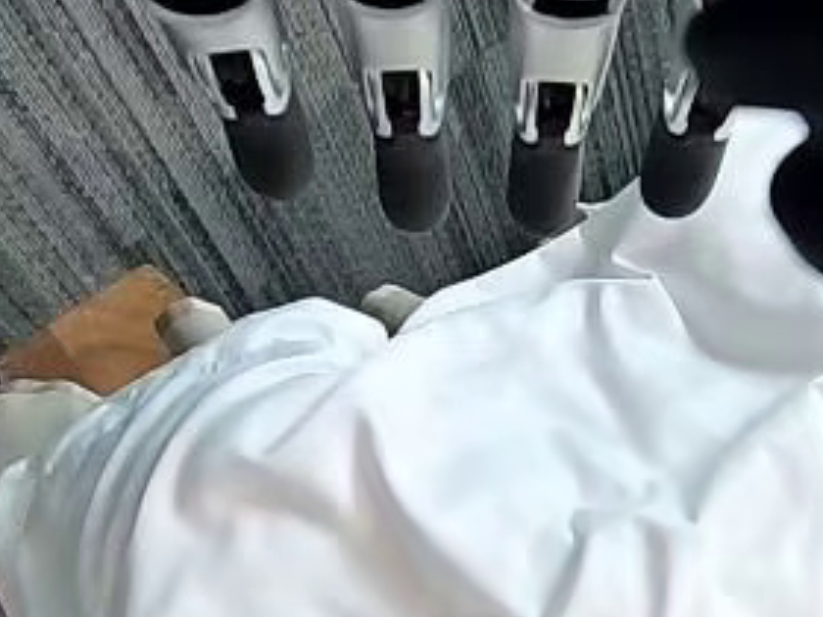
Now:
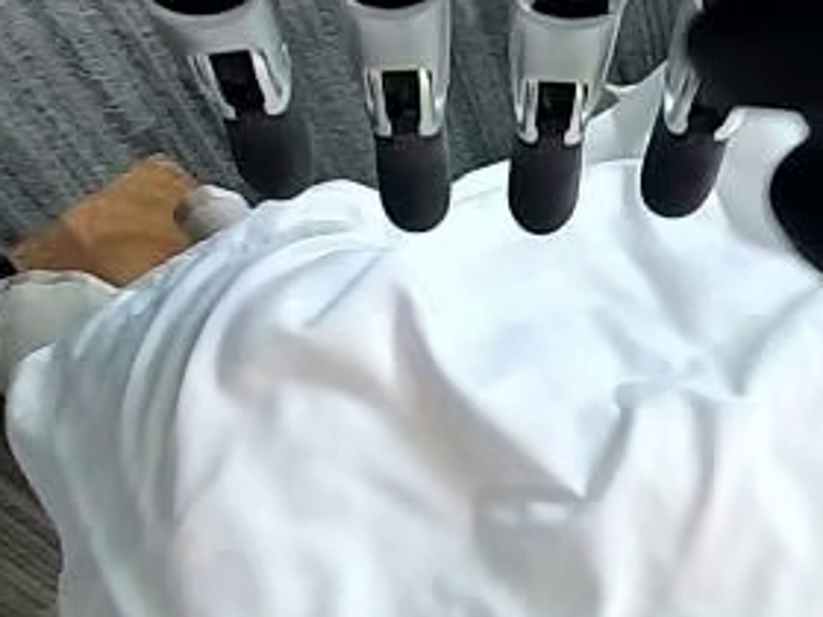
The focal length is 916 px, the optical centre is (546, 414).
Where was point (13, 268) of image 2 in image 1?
out of view
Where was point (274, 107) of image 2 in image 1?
on the gripper
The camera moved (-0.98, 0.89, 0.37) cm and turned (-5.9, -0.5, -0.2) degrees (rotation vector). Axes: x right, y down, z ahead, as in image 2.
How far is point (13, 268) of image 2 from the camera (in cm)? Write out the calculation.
Same point in image 1: out of view, so can't triangulate
Estimated depth ≈ 69.5 cm
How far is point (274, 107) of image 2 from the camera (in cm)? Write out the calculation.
Same point in image 1: it moves with the camera, so can't triangulate
Estimated depth ≈ 15.2 cm
